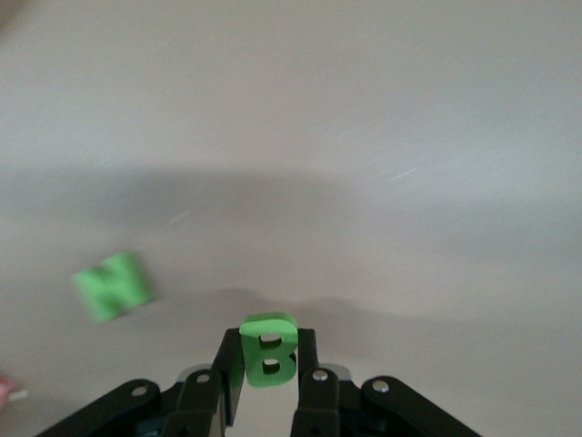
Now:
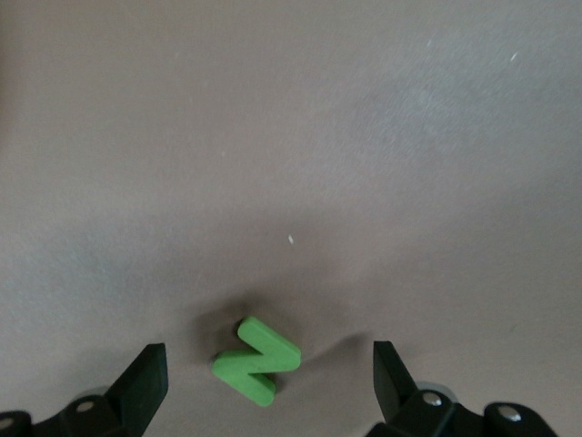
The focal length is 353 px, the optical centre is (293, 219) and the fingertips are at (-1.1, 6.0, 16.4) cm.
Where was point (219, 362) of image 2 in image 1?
[78, 275]
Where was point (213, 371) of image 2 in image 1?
[69, 279]
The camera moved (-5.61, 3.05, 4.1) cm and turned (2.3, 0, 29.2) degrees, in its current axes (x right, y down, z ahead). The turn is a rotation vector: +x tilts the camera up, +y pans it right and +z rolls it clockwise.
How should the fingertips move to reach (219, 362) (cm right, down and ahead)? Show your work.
Match in image 1: (78, 275)
Lens distortion: small
With the camera's turn undone = (78, 275) rotated by (-2.3, 0, -29.2) degrees = (134, 388)
Disparity in x = 134 - 219 = -85 px
Pixels from centre = 134 - 293 = -159 px
Depth = (focal length * move right - pixels from centre * move ahead) / disparity = (353 * (-5.61) - (-159) * 4.1) / (-85) = (-1980.33 - (-651.9)) / (-85) = -1328.43 / (-85) = 15.6 cm
Right of the camera = (x - centre x) * depth / focal length = (219 - 293) * 15.6 / 353 = -3.3 cm
Down from the camera = (y - centre y) * depth / focal length = (362 - 219) * 15.6 / 353 = 6.3 cm
From the fingertips = (right, down, depth) - fingertips = (-3.3, 6.3, 15.6) - (-1.1, 6.0, 16.4) = (-2.2, 0.3, -0.8) cm
Would the fingertips close on that exact spot? maybe
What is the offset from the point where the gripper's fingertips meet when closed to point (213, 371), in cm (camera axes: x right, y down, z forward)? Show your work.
Match in image 1: (69, 279)
Lens distortion: small
With the camera's turn undone = (69, 279) rotated by (-2.3, 0, -29.2) degrees = (128, 397)
Disparity in x = 128 - 213 = -85 px
Pixels from centre = 128 - 293 = -165 px
Depth = (focal length * move right - pixels from centre * move ahead) / disparity = (353 * (-5.61) - (-165) * 4.1) / (-85) = (-1980.33 - (-676.5)) / (-85) = -1303.83 / (-85) = 15.3 cm
Right of the camera = (x - centre x) * depth / focal length = (213 - 293) * 15.3 / 353 = -3.5 cm
Down from the camera = (y - centre y) * depth / focal length = (371 - 219) * 15.3 / 353 = 6.6 cm
From the fingertips = (right, down, depth) - fingertips = (-3.5, 6.6, 15.3) - (-1.1, 6.0, 16.4) = (-2.4, 0.6, -1.1) cm
Would the fingertips close on that exact spot? maybe
